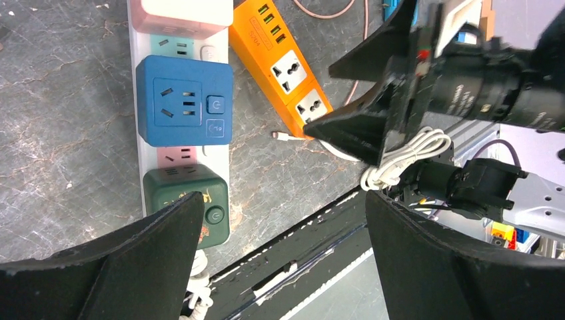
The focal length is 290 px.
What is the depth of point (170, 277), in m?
0.106
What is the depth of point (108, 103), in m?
0.246
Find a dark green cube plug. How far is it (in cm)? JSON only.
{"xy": [169, 183], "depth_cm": 20.6}
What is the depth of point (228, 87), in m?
0.209
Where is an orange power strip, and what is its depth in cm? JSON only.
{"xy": [264, 45], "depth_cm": 27.9}
